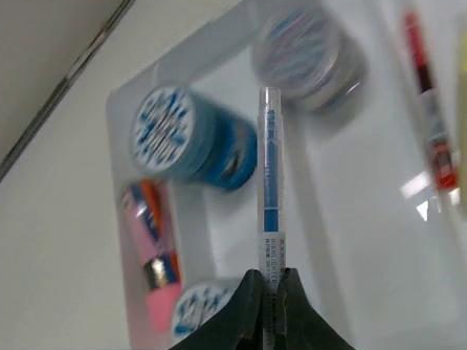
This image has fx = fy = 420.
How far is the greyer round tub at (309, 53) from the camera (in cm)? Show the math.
Actual size ≈ 7.3 cm
Edges: (272, 12), (341, 103)
Size in pixels = √((341 - 272)² + (103 - 12)²) = 114 px
Depth = focal length × actual size / size in pixels = 420 × 7.3 / 114 = 26.9 cm
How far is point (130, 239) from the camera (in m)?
0.335
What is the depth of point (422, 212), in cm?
24.8
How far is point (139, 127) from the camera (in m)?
0.288
